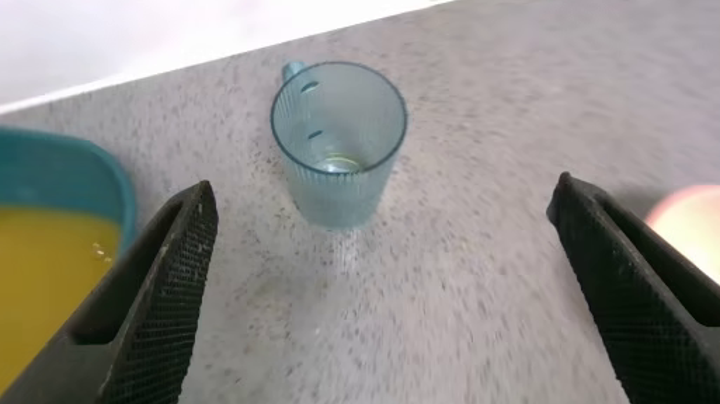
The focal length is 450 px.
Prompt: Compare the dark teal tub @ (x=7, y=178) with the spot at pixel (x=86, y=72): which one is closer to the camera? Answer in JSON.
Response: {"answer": "dark teal tub @ (x=7, y=178)"}

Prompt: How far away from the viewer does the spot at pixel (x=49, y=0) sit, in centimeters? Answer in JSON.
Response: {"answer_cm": 34.3}

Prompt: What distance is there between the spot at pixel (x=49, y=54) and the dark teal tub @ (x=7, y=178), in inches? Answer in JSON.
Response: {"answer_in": 4.5}

